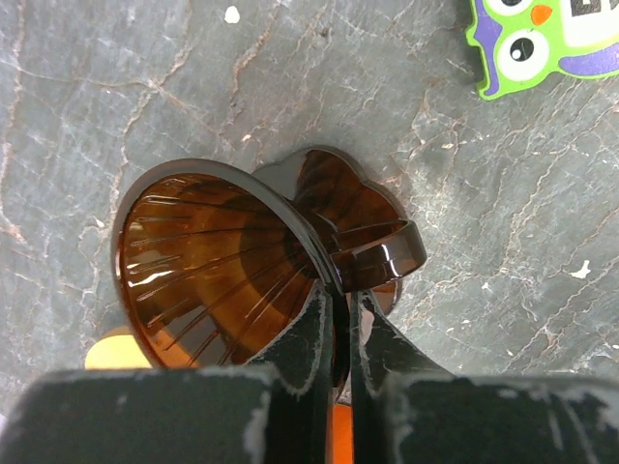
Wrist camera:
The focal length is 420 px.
### Distance between point x=539, y=83 and point x=86, y=346 please
[A] 23.9 centimetres
[B] 53.0 centimetres
[C] 35.5 centimetres
C

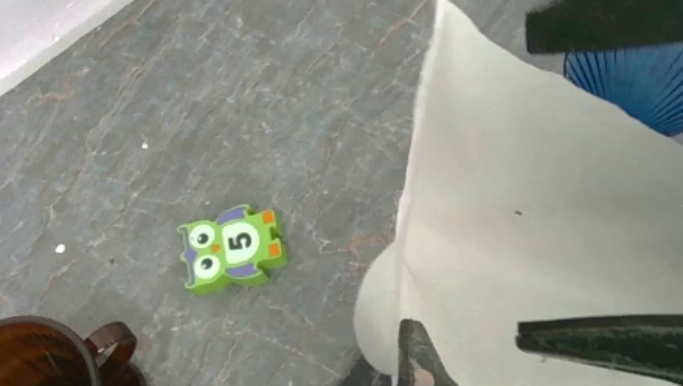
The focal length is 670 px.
### Distance between point x=412, y=24 and point x=120, y=113 please
[A] 82.7 centimetres
[B] 54.7 centimetres
[C] 23.9 centimetres
[D] 36.2 centimetres
C

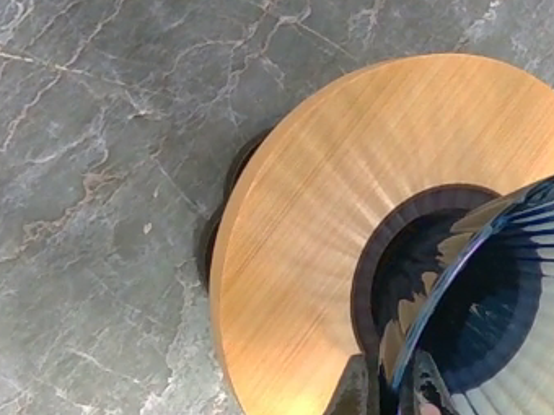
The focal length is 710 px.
### Distance between point x=344, y=339 and point x=347, y=46 please
[A] 22.8 centimetres
[B] 12.9 centimetres
[C] 71.2 centimetres
[D] 40.3 centimetres
B

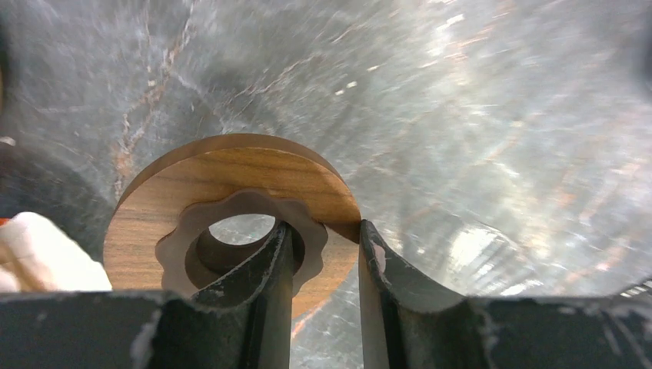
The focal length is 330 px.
### Distance between point x=509, y=235 and point x=77, y=175 please
[A] 14.3 centimetres
[B] 28.5 centimetres
B

